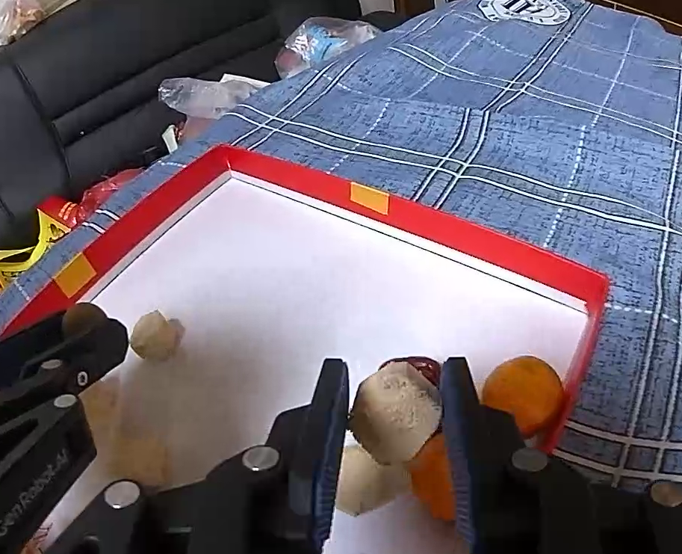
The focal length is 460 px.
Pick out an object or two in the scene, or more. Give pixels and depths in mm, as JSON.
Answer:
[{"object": "oranges", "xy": [524, 390], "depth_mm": 148}]

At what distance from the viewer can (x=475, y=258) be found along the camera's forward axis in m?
0.219

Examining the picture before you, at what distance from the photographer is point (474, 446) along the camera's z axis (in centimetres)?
8.1

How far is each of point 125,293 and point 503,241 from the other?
8.11 inches

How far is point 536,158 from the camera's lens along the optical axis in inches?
10.88

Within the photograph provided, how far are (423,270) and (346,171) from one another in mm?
106

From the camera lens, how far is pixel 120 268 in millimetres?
259

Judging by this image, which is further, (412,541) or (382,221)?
(382,221)

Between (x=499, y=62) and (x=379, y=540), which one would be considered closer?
(x=379, y=540)

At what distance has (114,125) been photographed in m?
0.877

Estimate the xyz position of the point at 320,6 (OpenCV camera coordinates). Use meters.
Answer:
(-0.069, -0.684, 1.027)

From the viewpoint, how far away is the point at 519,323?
0.196m

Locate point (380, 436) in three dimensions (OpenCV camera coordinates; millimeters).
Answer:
(9, 40, 110)

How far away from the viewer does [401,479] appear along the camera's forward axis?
0.501 ft

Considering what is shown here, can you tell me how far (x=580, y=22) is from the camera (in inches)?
16.93

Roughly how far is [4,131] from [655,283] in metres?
1.097

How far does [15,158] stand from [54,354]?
3.046ft

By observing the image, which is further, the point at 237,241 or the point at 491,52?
the point at 491,52
